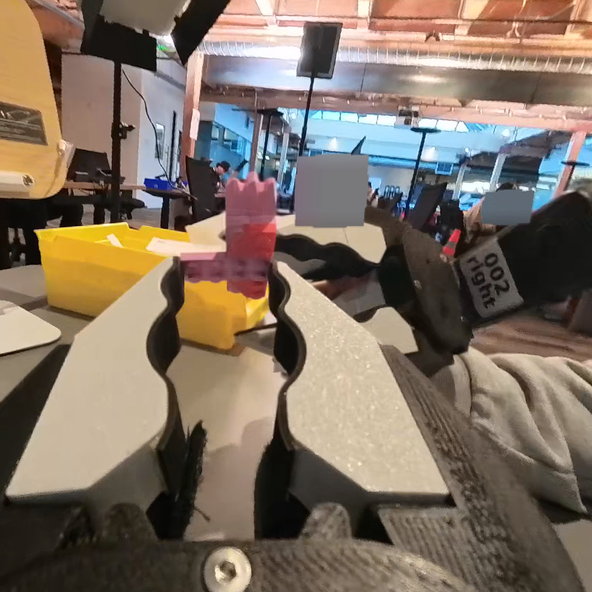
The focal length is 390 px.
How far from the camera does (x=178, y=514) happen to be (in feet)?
0.721

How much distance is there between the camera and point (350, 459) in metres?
0.070

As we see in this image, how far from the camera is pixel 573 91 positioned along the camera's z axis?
216.55 inches

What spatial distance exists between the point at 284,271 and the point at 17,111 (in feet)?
1.490

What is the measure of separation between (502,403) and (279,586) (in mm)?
327

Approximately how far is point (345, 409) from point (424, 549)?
27 millimetres

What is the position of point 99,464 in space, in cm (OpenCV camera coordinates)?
(-3.4, 2.9, 6.1)

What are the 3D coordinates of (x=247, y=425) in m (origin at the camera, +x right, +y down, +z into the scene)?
(-0.045, 0.110, 0.326)

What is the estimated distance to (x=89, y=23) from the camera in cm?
76.0

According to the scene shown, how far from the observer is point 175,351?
112 mm

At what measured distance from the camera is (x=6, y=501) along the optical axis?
5.4 cm

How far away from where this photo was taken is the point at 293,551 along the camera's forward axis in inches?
2.05

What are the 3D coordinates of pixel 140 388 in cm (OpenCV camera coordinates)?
(-3.3, 2.0, 7.7)

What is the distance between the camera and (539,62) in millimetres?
5311

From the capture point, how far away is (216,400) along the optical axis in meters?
0.350

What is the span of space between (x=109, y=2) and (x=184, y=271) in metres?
0.952
